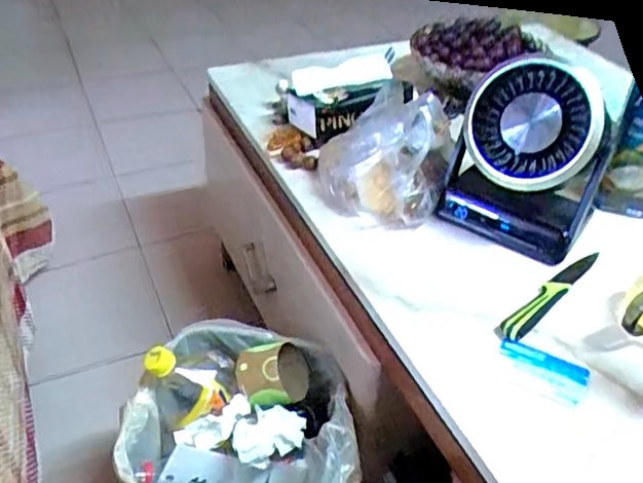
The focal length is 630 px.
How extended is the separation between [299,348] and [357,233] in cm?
15.7

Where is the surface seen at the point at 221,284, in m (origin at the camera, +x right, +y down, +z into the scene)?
(-0.221, 0.094, 1.379)

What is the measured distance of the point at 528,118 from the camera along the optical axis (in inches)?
27.21

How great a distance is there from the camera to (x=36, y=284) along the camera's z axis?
51.99 inches

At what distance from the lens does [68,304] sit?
1.362 metres

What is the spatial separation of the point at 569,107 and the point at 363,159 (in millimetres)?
231

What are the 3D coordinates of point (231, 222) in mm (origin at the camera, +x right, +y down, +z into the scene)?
(-204, -43, 1422)

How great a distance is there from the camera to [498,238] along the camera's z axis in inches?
28.90

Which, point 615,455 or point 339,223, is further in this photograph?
point 339,223

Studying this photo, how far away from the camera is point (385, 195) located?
741 millimetres

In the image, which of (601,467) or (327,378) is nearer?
(601,467)

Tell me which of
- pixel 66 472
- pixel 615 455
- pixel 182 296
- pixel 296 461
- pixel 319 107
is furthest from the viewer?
pixel 182 296

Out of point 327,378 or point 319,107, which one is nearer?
point 327,378

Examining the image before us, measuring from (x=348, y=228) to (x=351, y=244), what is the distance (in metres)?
0.019

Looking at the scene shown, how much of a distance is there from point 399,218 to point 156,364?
1.054 feet

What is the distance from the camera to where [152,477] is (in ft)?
2.231

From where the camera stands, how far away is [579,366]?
59.8 centimetres

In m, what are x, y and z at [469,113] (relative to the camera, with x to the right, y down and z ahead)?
(0.165, -0.143, 0.697)

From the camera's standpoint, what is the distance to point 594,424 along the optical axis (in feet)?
1.850

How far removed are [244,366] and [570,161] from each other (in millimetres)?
426

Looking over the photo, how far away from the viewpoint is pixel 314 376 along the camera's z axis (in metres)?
0.763

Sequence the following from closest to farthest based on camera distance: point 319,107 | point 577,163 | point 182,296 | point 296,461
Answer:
point 577,163 < point 296,461 < point 319,107 < point 182,296

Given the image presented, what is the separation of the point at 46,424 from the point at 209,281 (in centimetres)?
43.8
